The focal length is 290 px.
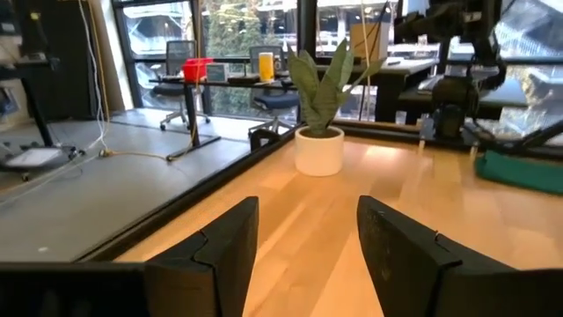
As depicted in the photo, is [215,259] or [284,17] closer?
[215,259]

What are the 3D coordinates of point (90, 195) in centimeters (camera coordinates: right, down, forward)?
(-160.1, 28.5, 232.8)

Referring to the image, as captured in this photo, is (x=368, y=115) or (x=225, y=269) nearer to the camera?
(x=225, y=269)

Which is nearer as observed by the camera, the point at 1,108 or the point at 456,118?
the point at 456,118

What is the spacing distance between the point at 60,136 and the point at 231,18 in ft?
9.108

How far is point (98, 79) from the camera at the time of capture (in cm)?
418.1

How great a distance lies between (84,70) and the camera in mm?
3838

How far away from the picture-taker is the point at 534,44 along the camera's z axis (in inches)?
106.34

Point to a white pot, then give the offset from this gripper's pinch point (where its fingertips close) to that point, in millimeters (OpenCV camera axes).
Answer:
(318,144), offset (54, -49, 415)

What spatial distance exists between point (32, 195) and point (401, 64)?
2892 millimetres

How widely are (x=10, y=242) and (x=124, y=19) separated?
12.762 ft

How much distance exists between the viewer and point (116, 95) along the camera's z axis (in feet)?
15.379

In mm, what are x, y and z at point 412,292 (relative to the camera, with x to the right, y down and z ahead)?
(31, 32, 69)

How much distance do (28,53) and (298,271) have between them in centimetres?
380.0

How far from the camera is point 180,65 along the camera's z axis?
358.5 cm

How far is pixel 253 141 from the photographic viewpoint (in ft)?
2.371

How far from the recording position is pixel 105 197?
7.584ft

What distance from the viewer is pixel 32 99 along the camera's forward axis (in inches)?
113.19
